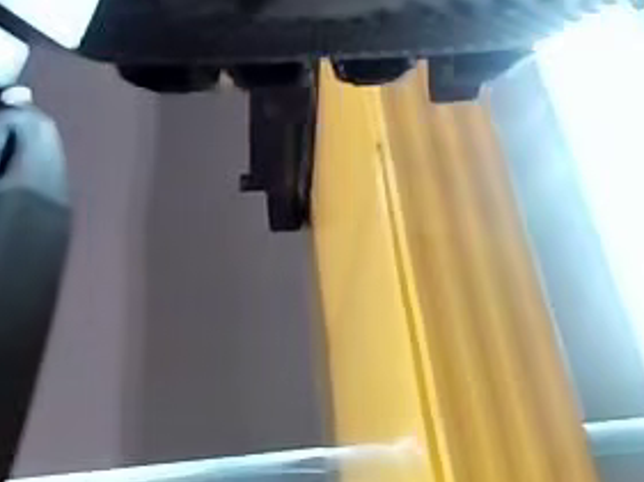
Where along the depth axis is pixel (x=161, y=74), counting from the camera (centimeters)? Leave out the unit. 9.7
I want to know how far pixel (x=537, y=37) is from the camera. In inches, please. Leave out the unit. 3.2
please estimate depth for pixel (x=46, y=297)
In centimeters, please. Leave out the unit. 7.9
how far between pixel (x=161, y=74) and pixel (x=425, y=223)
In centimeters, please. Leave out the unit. 15.2
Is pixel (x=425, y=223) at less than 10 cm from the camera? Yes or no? No.
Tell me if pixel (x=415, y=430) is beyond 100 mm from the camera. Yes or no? Yes.
